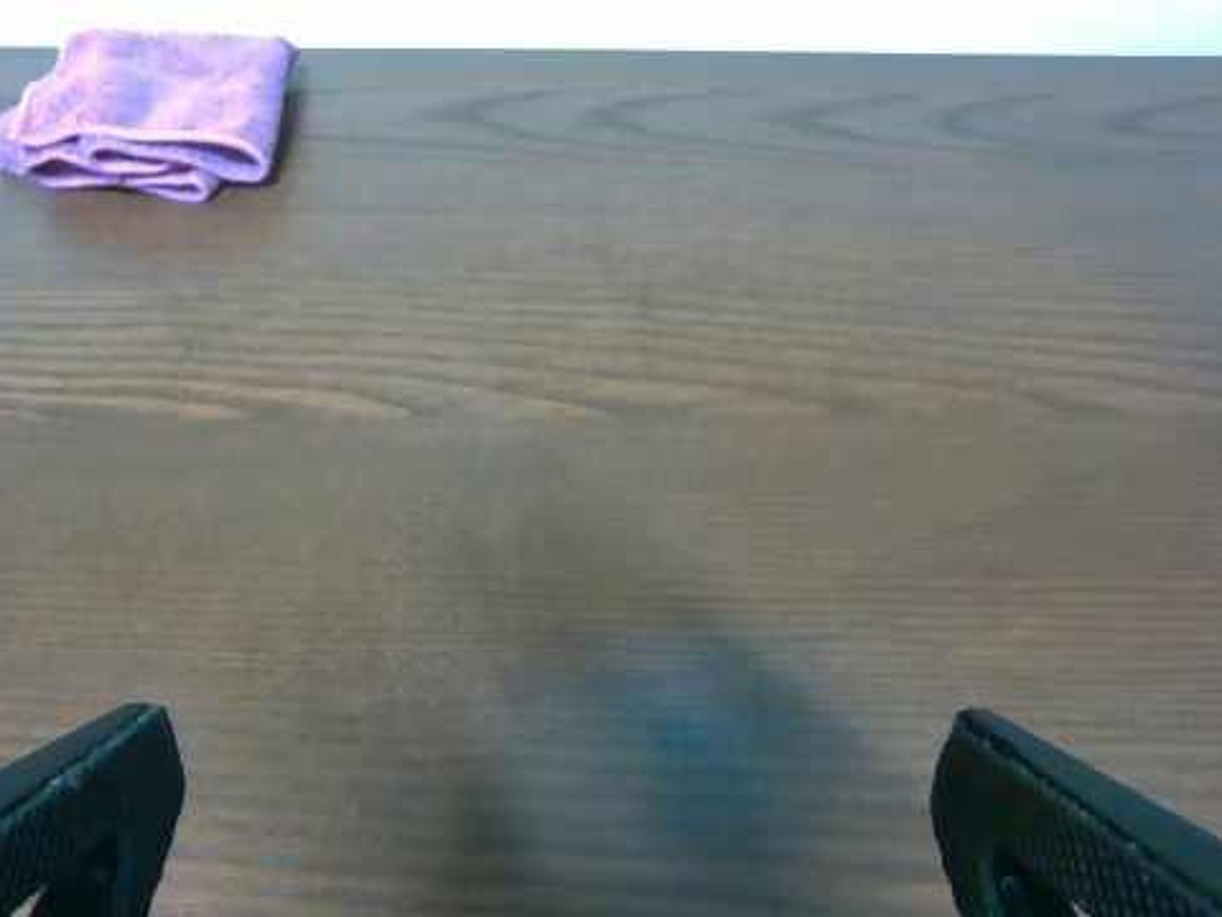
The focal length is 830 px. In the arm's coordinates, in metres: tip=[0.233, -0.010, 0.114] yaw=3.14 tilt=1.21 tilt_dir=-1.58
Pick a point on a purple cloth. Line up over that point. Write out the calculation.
Purple cloth: at (146, 115)
Going straight down, the gripper lands: below the picture
Error right in the picture ~ -0.199 m
Error up in the picture ~ 0.357 m
Picture right, in the arm's axes = (cos(yaw), sin(yaw)) = (cos(3.14), sin(3.14)) = (-1.000, 0.002)
Picture up, in the arm's axes = (-sin(yaw), cos(yaw)) = (-0.002, -1.000)
Move = error right * picture right + error up * picture up = -0.199 * (-1.000, 0.002) + 0.357 * (-0.002, -1.000) = (0.198, -0.357) m
Goal = tip + move = (0.233, -0.010) + (0.198, -0.357) = (0.431, -0.367) m
Length of the move = sqrt(0.198**2 + (-0.357)**2) = 0.408 m
Lined up already (within 0.02 m)? 0.408 >= 0.02, so no
